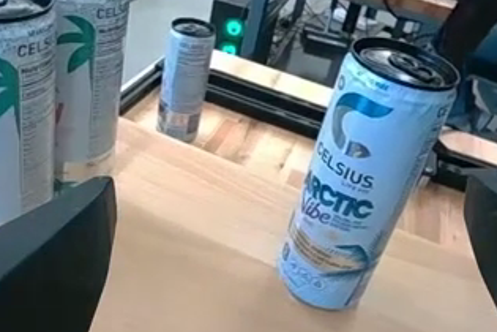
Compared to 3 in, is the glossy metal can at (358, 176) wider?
No

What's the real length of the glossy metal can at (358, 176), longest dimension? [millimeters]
Roughly 164 mm at its longest.

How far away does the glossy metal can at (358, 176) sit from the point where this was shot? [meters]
About 0.25 m from the camera.

